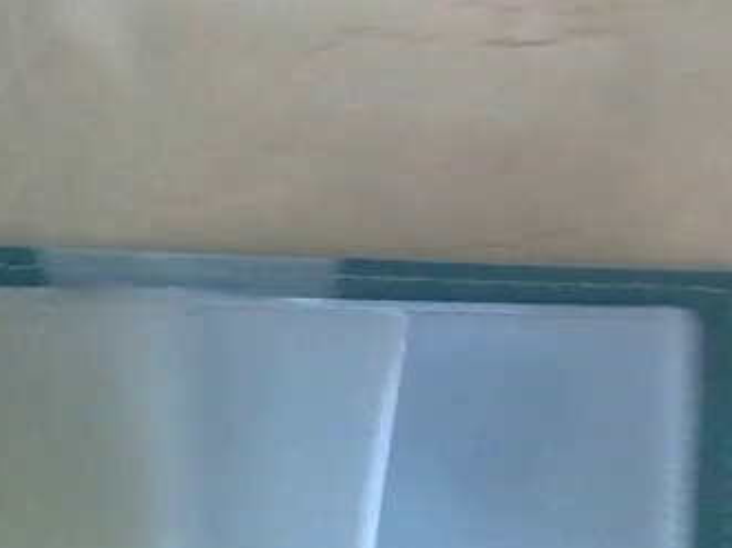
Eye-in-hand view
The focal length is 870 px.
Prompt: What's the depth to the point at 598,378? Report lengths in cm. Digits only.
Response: 11.4

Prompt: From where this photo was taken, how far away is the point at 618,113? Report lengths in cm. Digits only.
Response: 11.4

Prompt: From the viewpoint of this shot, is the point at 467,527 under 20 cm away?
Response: yep

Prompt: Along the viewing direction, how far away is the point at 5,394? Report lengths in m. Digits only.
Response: 0.133

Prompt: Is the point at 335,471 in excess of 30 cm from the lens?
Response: nope

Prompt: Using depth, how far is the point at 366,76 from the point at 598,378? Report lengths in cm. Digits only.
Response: 5.2

